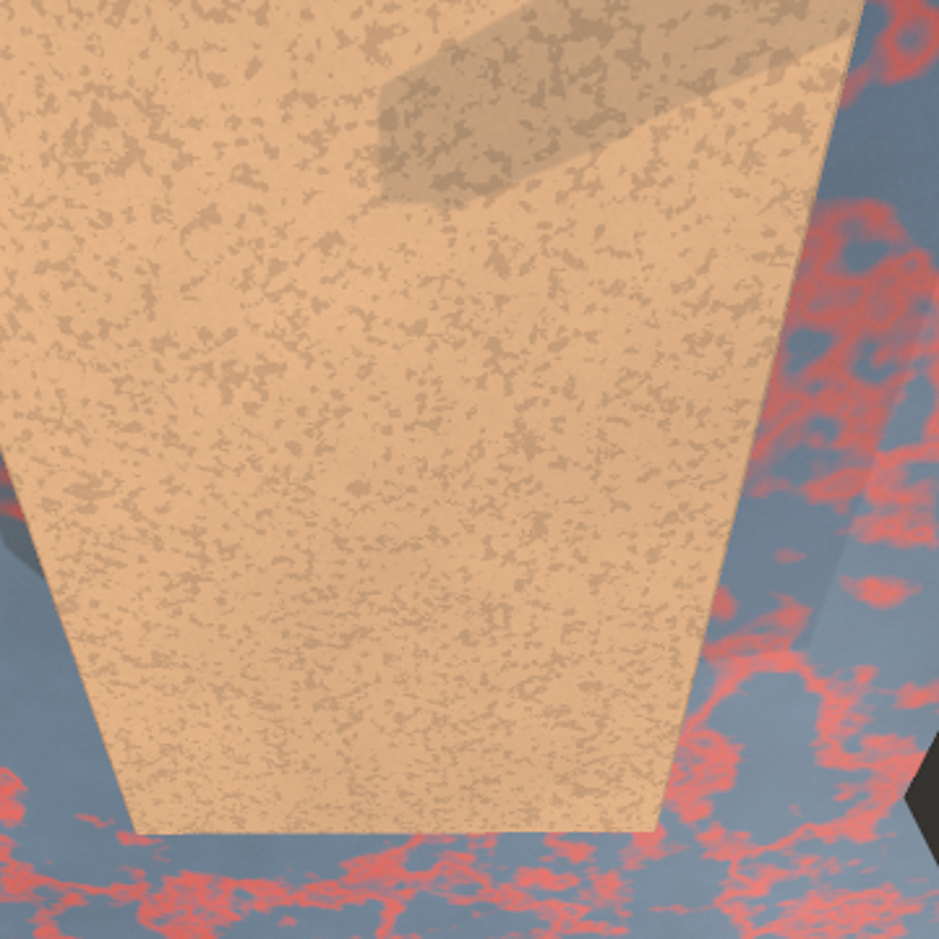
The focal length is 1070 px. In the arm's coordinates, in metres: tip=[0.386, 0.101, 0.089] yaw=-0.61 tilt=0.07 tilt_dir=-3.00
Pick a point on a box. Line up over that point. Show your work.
Box: pixel (371, 371)
Where the gripper would land: (356, 353)
Error right in the image ≈ 0.002 m
Error up in the image ≈ -0.003 m
Image right, in the arm's axes = (cos(yaw), sin(yaw)) = (cos(-0.61), sin(-0.61)) = (0.820, -0.573)
Image up, in the arm's axes = (-sin(yaw), cos(yaw)) = (0.573, 0.820)
Move = error right × image right + error up × image up = 0.002 × (0.820, -0.573) + (-0.003) × (0.573, 0.820) = (0.000, -0.004) m
New position = tip + move = (0.386, 0.101) + (0.000, -0.004) = (0.386, 0.097) m
Distance to move = √(0.000² + (-0.004)²) = 0.004 m
Lined up before the move (within 0.02 m)? 0.004 < 0.02, so yes
